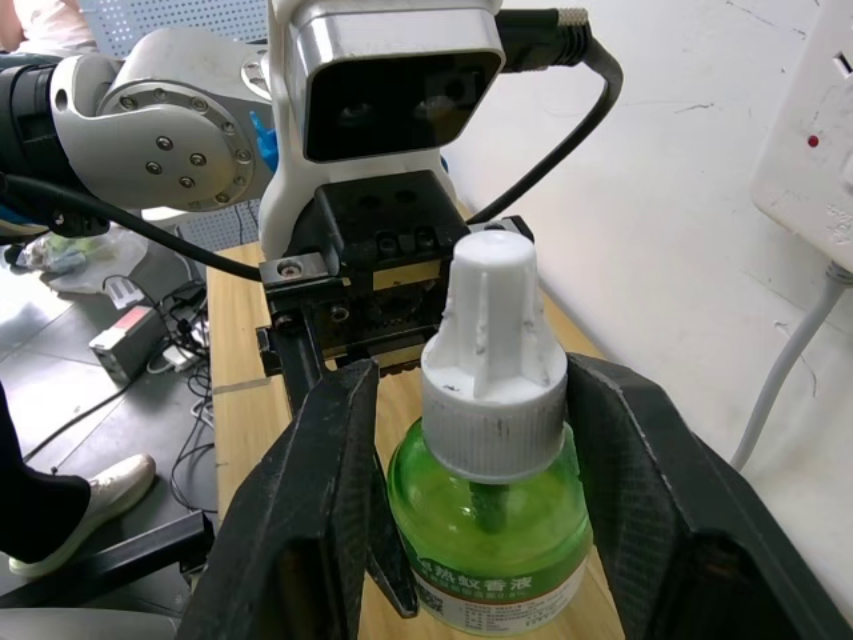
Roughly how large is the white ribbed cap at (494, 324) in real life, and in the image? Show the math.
Physical size ≈ 4.6 cm
Opposite edges: (494, 230), (494, 483)
Size in pixels = 483 - 230 = 253 px
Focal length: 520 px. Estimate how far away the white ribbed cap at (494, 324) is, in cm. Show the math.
Distance = focal length · physical size / size in pixels = 520 · 4.6 / 253 = 9.5 cm
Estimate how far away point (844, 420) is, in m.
0.242
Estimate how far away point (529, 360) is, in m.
0.090
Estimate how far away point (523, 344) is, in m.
0.089
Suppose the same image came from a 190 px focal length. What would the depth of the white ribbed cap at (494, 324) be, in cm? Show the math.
Distance = focal length · physical size / size in pixels = 190 · 4.6 / 253 = 3.5 cm
